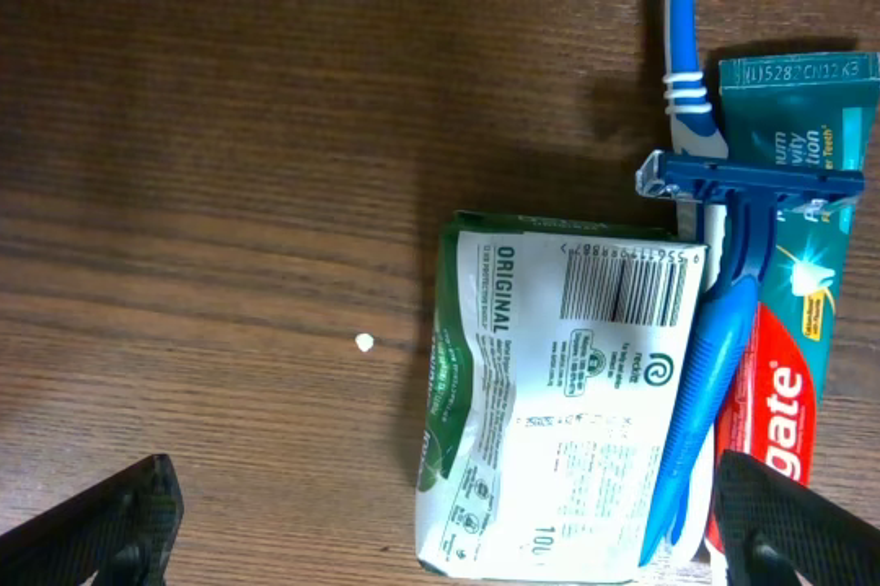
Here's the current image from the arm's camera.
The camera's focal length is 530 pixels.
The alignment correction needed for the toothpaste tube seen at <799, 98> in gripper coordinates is 82 millimeters to the right and 62 millimeters up.
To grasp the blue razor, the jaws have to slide right.
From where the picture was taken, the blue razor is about 108 millimeters away.
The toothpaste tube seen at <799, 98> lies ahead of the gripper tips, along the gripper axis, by 55 millimeters.
